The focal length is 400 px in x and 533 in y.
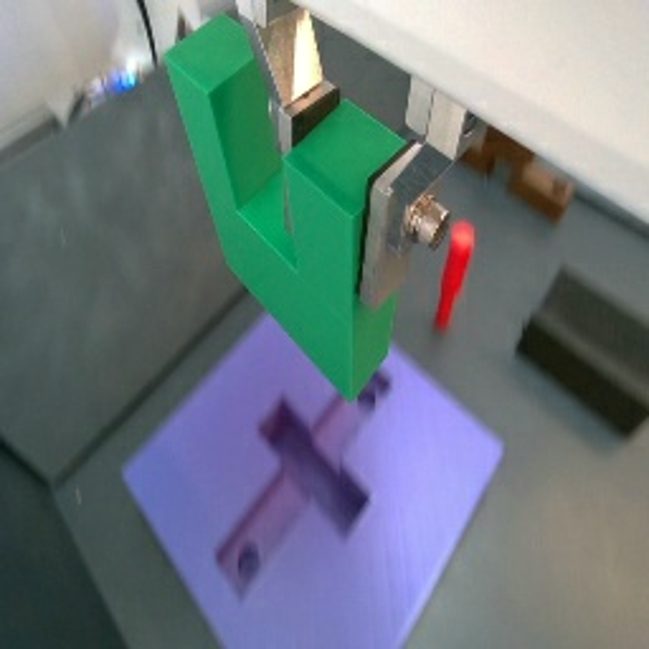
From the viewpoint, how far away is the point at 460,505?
31.1cm

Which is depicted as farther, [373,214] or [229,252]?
[229,252]

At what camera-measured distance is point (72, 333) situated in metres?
0.39

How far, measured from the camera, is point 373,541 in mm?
303

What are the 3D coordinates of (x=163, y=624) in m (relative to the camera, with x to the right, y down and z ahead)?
(-0.129, 0.188, 0.330)

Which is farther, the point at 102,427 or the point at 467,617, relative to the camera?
the point at 102,427

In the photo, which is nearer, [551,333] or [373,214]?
[373,214]

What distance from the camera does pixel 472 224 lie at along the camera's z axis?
525mm

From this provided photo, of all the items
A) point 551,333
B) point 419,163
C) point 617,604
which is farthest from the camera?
point 551,333

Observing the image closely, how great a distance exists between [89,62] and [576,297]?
0.90 meters

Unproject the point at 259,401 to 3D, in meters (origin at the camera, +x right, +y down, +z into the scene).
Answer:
(-0.052, 0.051, 0.361)

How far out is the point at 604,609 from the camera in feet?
1.05

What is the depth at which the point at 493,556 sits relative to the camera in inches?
13.51

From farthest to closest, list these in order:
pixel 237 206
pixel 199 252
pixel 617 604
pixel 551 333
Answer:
pixel 199 252 → pixel 551 333 → pixel 617 604 → pixel 237 206

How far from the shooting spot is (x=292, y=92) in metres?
0.13

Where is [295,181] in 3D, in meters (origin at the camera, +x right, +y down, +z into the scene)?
(-0.007, -0.036, 0.129)

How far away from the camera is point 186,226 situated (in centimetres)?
44.3

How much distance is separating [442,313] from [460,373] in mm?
53

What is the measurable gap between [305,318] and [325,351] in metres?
0.01

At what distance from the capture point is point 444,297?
42.0 centimetres

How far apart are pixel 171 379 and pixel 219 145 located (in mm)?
317

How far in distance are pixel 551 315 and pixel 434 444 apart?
0.22m

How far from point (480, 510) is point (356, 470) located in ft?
0.42
